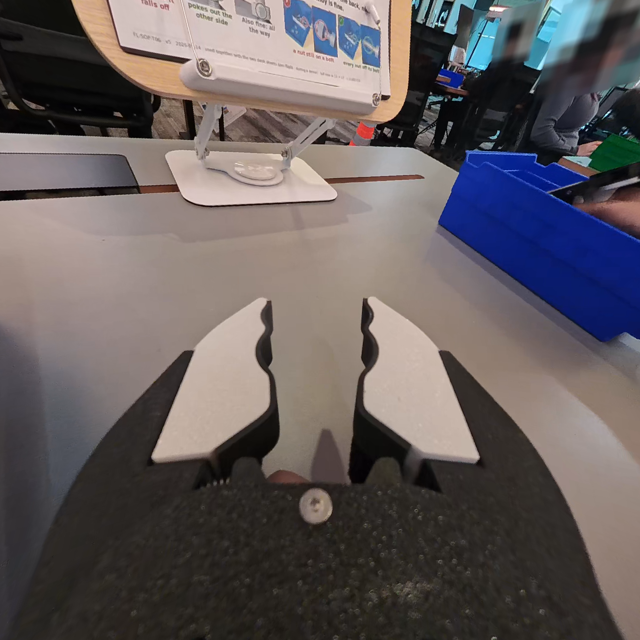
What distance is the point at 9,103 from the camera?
1.857m

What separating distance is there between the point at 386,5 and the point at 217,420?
458mm

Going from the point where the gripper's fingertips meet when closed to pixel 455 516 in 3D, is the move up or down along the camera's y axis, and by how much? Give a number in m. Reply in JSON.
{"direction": "down", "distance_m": 0.045}

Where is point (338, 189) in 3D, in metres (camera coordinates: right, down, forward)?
(0.031, -0.216, 0.446)

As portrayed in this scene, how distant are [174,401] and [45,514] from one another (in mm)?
125

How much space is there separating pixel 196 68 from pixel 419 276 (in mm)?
288

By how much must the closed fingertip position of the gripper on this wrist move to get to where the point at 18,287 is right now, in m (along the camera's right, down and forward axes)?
(-0.227, -0.015, 0.060)

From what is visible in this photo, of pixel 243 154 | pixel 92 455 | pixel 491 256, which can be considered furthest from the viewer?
pixel 243 154

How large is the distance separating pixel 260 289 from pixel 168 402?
19.0 centimetres

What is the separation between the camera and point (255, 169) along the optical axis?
1.324 feet

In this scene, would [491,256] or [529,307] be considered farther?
[491,256]

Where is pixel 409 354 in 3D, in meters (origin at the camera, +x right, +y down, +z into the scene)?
(0.030, 0.012, 0.090)

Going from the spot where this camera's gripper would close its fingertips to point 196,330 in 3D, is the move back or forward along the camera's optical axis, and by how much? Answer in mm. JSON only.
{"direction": "forward", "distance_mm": 67}

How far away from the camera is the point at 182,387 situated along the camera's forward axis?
7.8cm

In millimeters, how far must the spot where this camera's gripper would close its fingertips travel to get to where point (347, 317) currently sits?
114

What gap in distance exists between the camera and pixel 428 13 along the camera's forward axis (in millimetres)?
3887

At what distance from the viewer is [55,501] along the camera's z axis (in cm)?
13.0

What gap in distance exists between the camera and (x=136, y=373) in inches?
7.06

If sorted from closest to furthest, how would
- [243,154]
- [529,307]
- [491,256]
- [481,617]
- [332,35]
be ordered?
[481,617] < [332,35] < [529,307] < [491,256] < [243,154]

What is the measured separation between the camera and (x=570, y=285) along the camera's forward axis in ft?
1.036

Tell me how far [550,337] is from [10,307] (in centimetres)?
49.0

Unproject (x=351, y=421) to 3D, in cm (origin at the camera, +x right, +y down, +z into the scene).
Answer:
(2.2, 7.1, 18.8)

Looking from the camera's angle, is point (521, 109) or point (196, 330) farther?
point (521, 109)

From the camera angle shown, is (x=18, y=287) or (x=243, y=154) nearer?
(x=18, y=287)

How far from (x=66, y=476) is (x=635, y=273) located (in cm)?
47.5

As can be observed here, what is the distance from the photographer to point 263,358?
97 mm

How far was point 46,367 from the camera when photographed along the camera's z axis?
170mm
